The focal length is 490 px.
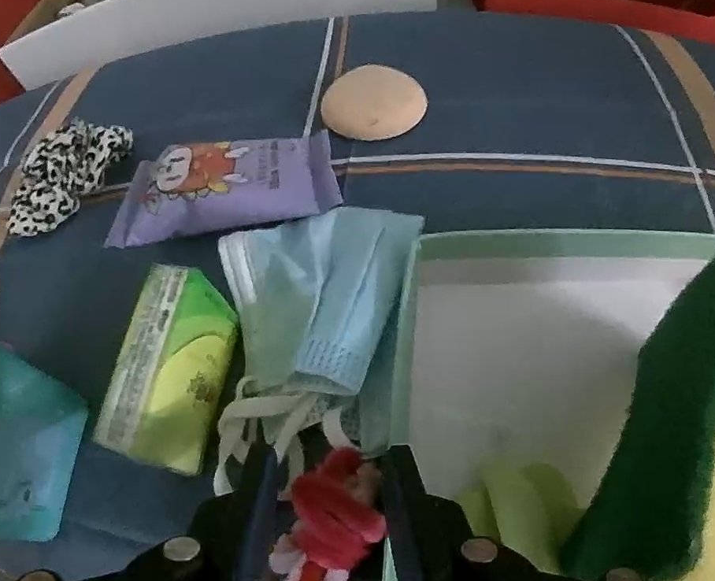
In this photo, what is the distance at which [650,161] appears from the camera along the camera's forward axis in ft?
0.656

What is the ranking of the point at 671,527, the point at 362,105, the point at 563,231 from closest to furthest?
the point at 671,527, the point at 563,231, the point at 362,105

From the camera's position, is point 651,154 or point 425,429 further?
point 651,154

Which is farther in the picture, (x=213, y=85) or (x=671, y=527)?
(x=213, y=85)

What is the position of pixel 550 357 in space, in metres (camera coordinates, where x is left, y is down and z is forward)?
(-0.068, 0.023, 0.160)

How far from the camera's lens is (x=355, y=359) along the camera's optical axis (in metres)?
0.146

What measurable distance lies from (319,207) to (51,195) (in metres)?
0.158

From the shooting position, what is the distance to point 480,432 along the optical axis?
0.500ft

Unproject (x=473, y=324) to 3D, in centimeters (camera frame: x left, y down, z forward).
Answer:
(-4.2, 1.2, 17.0)

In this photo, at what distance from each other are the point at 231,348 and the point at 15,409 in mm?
85

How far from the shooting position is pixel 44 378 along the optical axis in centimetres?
15.5

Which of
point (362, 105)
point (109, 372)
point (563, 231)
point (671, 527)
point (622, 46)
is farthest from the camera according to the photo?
point (622, 46)

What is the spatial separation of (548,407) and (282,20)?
0.330 metres

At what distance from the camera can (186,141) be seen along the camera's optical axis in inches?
9.74

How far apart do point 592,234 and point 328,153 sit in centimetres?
11.7

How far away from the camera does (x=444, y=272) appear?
0.172 metres

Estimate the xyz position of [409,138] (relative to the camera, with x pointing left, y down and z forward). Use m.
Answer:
(-0.025, -0.072, 0.222)

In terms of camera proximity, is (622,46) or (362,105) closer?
(362,105)

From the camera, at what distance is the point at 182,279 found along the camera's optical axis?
0.487ft

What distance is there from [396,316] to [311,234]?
0.154 feet

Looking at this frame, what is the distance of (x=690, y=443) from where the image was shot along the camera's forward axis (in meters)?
0.084

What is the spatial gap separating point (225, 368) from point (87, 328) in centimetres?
8.2

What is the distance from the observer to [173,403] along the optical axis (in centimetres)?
14.0
